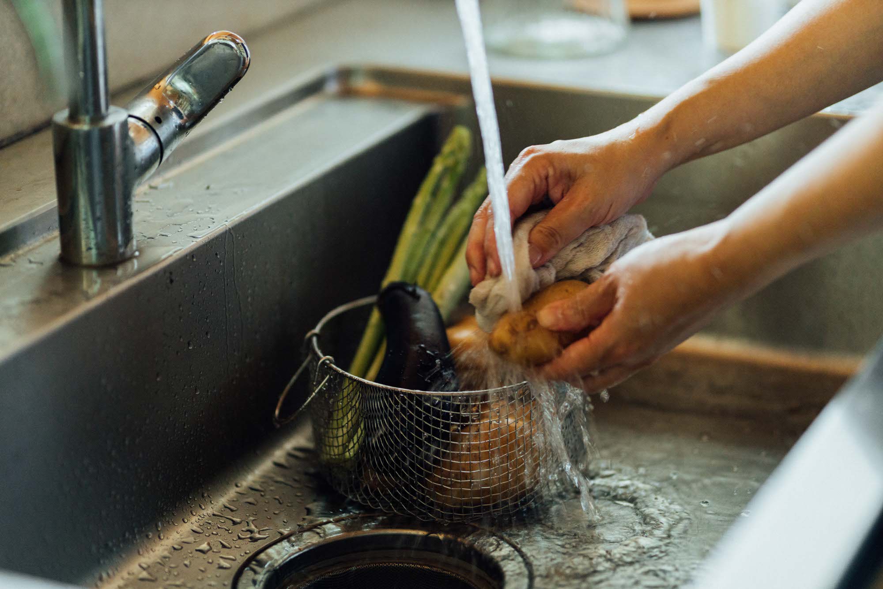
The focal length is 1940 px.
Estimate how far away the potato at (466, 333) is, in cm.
113.4
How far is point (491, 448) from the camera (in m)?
1.089
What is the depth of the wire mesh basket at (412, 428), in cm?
109.6
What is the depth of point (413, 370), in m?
1.102
